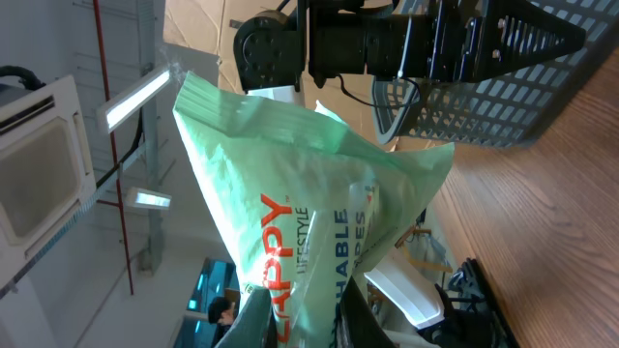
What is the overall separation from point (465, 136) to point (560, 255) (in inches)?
9.13

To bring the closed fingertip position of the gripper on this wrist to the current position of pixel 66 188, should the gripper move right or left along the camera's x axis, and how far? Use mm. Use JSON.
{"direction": "left", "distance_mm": 2032}

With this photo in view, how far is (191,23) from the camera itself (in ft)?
3.32

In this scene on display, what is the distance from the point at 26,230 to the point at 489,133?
294.5 centimetres

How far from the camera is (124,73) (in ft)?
11.65

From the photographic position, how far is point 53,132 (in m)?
2.45

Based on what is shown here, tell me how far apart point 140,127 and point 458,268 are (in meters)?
4.13

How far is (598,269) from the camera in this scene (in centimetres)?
42.0

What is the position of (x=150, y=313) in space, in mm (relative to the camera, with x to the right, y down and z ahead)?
(-2195, 1982, 4367)

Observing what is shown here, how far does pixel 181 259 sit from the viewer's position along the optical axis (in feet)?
16.17

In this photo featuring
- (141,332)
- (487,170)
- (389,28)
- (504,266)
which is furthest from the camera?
(141,332)

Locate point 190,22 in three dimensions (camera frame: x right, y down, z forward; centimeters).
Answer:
(-37.9, -48.7, 101.2)

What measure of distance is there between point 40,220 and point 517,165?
303.6 centimetres

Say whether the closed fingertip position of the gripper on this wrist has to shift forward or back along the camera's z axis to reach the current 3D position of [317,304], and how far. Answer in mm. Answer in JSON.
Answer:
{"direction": "back", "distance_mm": 17}

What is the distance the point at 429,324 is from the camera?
507 mm

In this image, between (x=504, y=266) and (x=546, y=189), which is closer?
(x=546, y=189)

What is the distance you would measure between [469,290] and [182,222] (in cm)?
489.5

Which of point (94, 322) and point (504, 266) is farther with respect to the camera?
point (94, 322)

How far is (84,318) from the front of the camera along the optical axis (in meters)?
3.72

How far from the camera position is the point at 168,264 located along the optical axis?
15.865 ft

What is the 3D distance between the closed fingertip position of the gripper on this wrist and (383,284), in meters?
0.42

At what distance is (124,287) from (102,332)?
0.63m

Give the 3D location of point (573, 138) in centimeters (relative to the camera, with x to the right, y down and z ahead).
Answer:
(43.2, -5.5, 50.4)

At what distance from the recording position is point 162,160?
15.090 ft

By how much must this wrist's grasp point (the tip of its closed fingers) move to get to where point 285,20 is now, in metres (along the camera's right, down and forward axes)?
(-0.020, -0.181, 0.206)

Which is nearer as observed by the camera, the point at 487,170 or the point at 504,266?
the point at 504,266

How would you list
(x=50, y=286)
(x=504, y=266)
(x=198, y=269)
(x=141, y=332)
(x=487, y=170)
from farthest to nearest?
1. (x=198, y=269)
2. (x=141, y=332)
3. (x=50, y=286)
4. (x=487, y=170)
5. (x=504, y=266)
